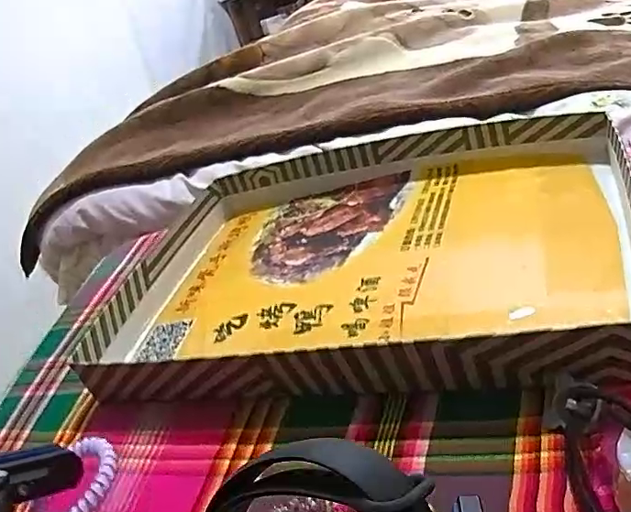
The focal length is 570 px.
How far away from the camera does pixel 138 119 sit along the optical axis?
3.129 ft

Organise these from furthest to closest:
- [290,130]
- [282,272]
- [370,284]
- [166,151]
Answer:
[166,151]
[290,130]
[282,272]
[370,284]

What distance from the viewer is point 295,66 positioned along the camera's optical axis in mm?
996

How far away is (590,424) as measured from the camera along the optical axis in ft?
0.622

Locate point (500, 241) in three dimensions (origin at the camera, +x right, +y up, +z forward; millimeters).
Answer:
(106, 10, 317)

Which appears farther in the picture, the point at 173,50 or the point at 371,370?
the point at 173,50

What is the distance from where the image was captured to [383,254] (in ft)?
1.136

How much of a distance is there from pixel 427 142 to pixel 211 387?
245 mm

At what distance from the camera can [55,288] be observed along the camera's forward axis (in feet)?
5.229

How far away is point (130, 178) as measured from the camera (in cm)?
82.0

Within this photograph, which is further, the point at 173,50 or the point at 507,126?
the point at 173,50

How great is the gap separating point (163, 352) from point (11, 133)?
4.830 ft

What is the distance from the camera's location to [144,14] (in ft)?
6.685

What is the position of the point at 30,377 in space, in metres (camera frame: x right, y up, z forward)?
(-0.237, -0.086, 0.415)

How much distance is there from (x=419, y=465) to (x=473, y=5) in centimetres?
123.6

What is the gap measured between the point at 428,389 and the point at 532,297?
0.246 feet

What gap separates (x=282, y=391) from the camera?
273mm

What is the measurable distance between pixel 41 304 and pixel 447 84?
1316 mm

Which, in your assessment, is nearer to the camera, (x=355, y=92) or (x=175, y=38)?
(x=355, y=92)

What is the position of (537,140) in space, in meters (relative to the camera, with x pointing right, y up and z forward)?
(0.156, 0.089, 0.383)

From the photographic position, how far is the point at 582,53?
0.752 metres

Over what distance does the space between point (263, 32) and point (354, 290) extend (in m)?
2.544

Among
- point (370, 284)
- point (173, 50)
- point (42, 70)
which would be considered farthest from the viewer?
point (173, 50)
